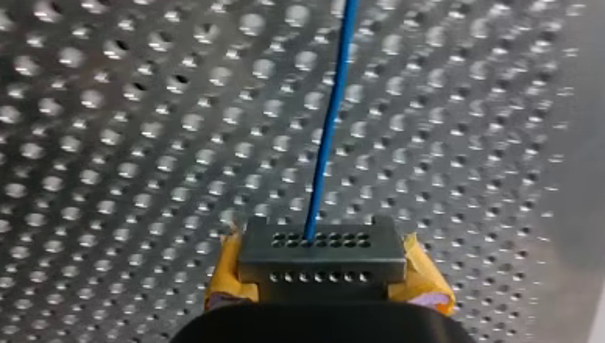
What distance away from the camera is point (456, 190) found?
0.27 meters

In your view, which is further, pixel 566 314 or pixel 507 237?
pixel 566 314

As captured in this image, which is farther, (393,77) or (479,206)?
(479,206)

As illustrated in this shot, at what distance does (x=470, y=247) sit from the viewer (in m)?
0.29

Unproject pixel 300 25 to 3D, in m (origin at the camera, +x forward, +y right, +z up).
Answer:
(0.207, -0.001, 0.063)

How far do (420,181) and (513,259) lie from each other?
9.4cm

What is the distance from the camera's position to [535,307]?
1.069 ft

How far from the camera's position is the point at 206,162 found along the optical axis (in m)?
0.24

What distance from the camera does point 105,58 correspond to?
0.21 m

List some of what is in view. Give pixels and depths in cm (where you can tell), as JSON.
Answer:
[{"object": "blue cable", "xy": [332, 119]}, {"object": "perforated bench", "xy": [97, 142], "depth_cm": 23.3}]

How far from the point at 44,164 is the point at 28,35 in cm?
6.6

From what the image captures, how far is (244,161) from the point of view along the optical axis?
0.24 meters

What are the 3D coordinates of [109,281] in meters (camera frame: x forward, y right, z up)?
(0.287, -0.117, -0.067)

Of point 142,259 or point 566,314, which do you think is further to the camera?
point 566,314

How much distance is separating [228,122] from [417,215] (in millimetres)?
121

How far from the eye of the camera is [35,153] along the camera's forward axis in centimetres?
23.6

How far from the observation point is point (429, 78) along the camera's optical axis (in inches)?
8.83

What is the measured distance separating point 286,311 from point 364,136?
16.6cm
